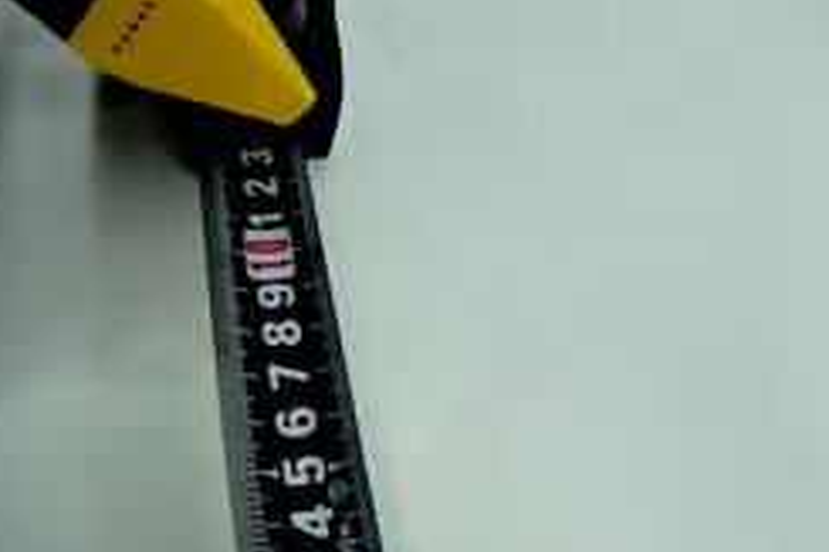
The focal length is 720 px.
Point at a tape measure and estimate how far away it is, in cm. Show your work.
Position in the image: (306, 513)
Edges: (231, 459), (357, 434)
Apparent size = √((357 − 231)² + (459 − 434)²) = 128 px
Physical size ≈ 2.4 cm
Distance = focal length × physical size / apparent size = 720 × 2.4 / 128 = 13.5 cm
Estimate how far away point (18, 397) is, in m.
0.153
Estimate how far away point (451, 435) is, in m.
0.147
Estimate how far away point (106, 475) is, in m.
0.145
